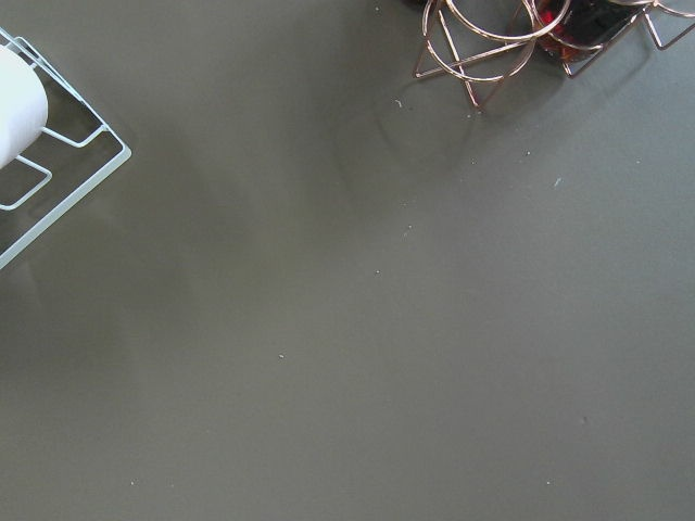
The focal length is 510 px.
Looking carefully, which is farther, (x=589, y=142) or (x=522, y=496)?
(x=589, y=142)

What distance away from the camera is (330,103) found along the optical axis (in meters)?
0.424

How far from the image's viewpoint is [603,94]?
0.439 metres

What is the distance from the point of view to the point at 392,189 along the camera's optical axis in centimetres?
42.0

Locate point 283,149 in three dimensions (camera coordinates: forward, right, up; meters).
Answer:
(0.418, -0.053, 0.095)

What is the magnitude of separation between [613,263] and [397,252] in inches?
7.16

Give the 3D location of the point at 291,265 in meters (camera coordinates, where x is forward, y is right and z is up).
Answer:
(0.409, -0.046, -0.002)

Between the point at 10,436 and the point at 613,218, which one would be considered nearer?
the point at 10,436

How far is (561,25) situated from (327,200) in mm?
221

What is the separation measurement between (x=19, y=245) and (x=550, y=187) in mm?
432

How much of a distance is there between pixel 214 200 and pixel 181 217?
2.9 centimetres

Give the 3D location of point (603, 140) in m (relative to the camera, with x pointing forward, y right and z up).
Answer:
(0.434, 0.220, 0.106)

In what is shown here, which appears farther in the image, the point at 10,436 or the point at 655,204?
the point at 655,204

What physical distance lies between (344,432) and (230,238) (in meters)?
0.180

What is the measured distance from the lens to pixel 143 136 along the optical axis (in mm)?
413

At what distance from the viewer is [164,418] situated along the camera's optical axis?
393 millimetres

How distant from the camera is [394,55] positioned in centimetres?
43.1

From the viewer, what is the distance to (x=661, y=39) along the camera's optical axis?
447mm

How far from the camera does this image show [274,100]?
42.2cm

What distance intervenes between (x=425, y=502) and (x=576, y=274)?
0.730 feet

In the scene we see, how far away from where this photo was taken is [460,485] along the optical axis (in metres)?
0.401
